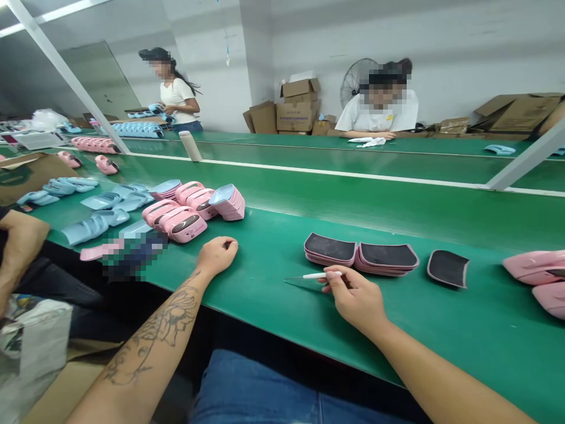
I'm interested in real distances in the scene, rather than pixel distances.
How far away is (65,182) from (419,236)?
4.611 feet

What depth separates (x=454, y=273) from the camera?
445mm

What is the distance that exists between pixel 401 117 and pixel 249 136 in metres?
1.22

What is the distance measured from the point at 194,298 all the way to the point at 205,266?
8.2 centimetres

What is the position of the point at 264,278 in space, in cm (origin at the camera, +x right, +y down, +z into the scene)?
(-4.5, 20.2, 42.2)

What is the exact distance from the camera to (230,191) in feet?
1.77

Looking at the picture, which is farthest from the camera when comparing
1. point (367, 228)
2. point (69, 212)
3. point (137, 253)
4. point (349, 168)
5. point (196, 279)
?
point (349, 168)

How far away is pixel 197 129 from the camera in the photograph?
1846mm

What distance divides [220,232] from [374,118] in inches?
50.93

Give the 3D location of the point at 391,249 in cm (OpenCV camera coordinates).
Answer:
(23.4, 10.9, 43.0)

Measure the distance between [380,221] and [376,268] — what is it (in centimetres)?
26.5

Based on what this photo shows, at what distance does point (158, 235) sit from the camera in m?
0.48

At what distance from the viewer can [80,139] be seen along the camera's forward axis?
122.5 centimetres

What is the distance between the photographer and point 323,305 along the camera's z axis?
379 mm

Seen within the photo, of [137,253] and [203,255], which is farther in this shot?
[137,253]

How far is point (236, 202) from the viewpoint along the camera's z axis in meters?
0.55

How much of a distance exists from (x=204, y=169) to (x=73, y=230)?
69.0 cm

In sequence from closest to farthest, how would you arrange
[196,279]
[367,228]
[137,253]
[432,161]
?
[196,279], [137,253], [367,228], [432,161]

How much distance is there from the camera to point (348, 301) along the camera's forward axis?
1.001 ft

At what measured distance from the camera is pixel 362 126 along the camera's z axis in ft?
4.03

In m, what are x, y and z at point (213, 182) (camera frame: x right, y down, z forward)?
(-0.404, -0.227, 1.035)

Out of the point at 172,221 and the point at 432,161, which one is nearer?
the point at 172,221

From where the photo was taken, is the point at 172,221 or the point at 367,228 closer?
the point at 172,221
